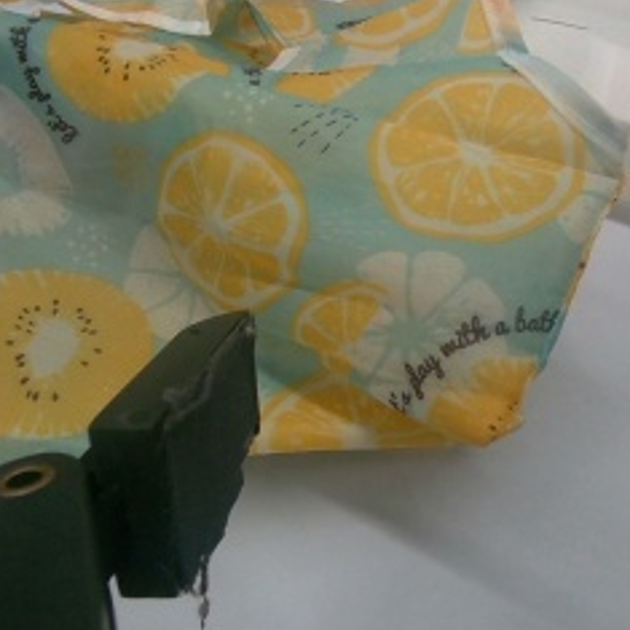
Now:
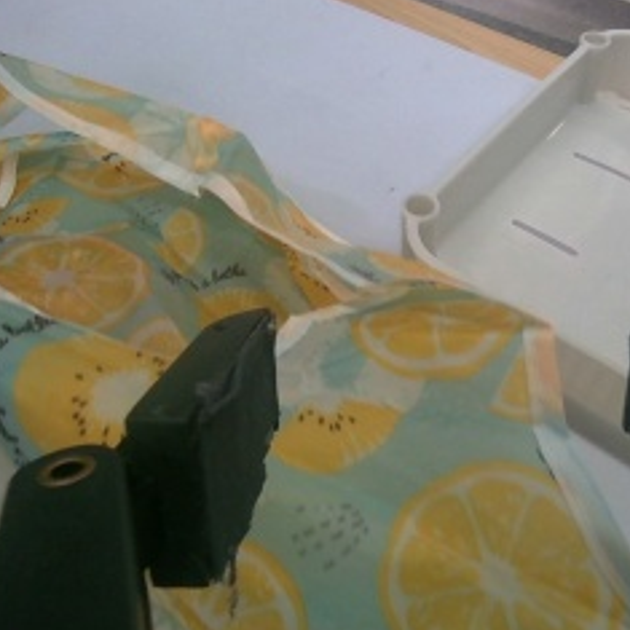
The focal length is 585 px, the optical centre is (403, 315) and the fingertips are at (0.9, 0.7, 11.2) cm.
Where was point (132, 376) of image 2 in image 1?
[149, 40]
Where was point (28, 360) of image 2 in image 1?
[57, 29]
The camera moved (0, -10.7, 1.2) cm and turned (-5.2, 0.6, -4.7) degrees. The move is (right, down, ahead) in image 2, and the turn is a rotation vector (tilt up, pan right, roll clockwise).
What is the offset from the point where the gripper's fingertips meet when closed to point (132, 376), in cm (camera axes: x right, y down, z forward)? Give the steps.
Match in image 1: (149, 40)
Lens distortion: small
With the camera's turn undone = (149, 40) rotated by (5.2, -0.6, 4.7) degrees = (156, -51)
Parallax in y = -51 − 376 = -427 px
Pixels from centre = -51 − 315 = -366 px
Depth = (focal length × move down − pixels from centre × move ahead) / parallax = (585 × (-10.7) − (-366) × 1.2) / (-427) = (-6259.5 − (-439.2)) / (-427) = -5820.3 / (-427) = 13.6 cm
Right of the camera = (x − centre x) × depth / focal length = (132 − 403) × 13.6 / 585 = -6.3 cm
Down from the camera = (y − centre y) × depth / focal length = (376 − 315) × 13.6 / 585 = 1.4 cm
From the fingertips = (right, down, depth) − fingertips = (-6.3, 1.4, 13.6) − (0.9, 0.7, 11.2) = (-7.2, 0.7, 2.4) cm
Between the fingers? no
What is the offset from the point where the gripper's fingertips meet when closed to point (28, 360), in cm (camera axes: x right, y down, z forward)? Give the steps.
Match in image 1: (57, 29)
Lens distortion: small
With the camera's turn undone = (57, 29) rotated by (5.2, -0.6, 4.7) degrees = (58, -72)
Parallax in y = -72 − 360 = -432 px
Pixels from centre = -72 − 315 = -387 px
Depth = (focal length × move down − pixels from centre × move ahead) / parallax = (585 × (-10.7) − (-387) × 1.2) / (-432) = (-6259.5 − (-464.4)) / (-432) = -5795.1 / (-432) = 13.4 cm
Right of the camera = (x − centre x) × depth / focal length = (28 − 403) × 13.4 / 585 = -8.6 cm
Down from the camera = (y − centre y) × depth / focal length = (360 − 315) × 13.4 / 585 = 1.0 cm
From the fingertips = (right, down, depth) − fingertips = (-8.6, 1.0, 13.4) − (0.9, 0.7, 11.2) = (-9.5, 0.3, 2.2) cm
Between the fingers? no
